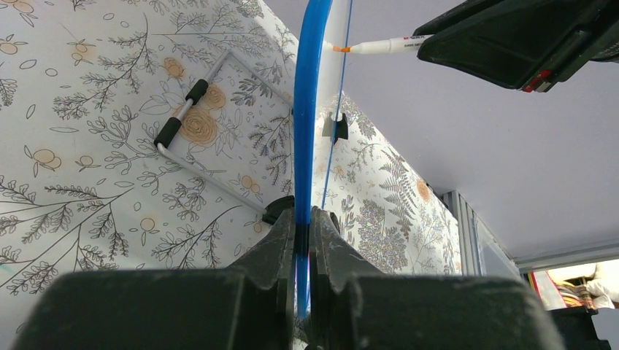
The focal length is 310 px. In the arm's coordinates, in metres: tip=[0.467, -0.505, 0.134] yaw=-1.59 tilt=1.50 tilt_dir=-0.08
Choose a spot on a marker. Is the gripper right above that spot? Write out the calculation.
Marker: at (406, 44)
Spot straight below the gripper: (197, 273)
Offset right in the image ≈ 0.045 m
Offset up in the image ≈ 0.133 m
Image right, in the arm's axes = (cos(yaw), sin(yaw)) = (cos(-1.59), sin(-1.59)) = (-0.019, -1.000)
Image up, in the arm's axes = (-sin(yaw), cos(yaw)) = (1.000, -0.019)
Move = offset right × image right + offset up × image up = 0.045 × (-0.019, -1.000) + 0.133 × (1.000, -0.019) = (0.132, -0.048) m
New position = tip + move = (0.467, -0.505) + (0.132, -0.048) = (0.599, -0.553) m
Length of the move = √(0.132² + (-0.048)²) = 0.140 m
Lined up (within 0.02 m)? 0.140 ≥ 0.02, so no
